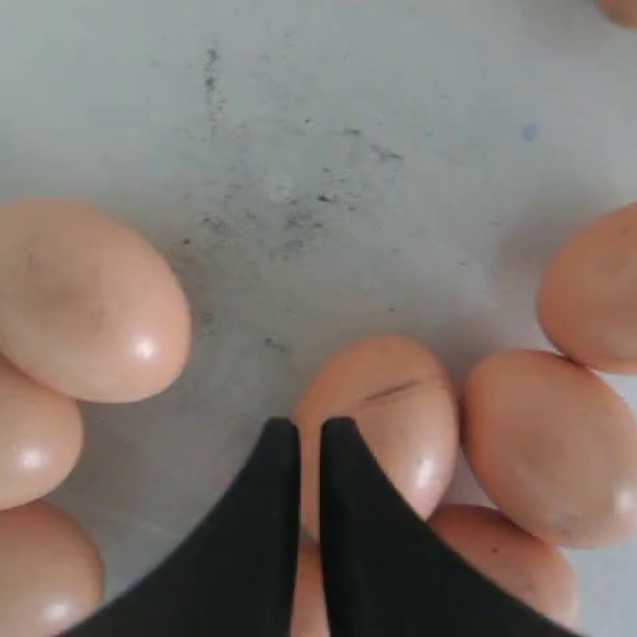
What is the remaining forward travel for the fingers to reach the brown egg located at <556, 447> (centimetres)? 2.8 centimetres
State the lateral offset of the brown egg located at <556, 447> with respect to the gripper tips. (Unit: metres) 0.056 metres to the right
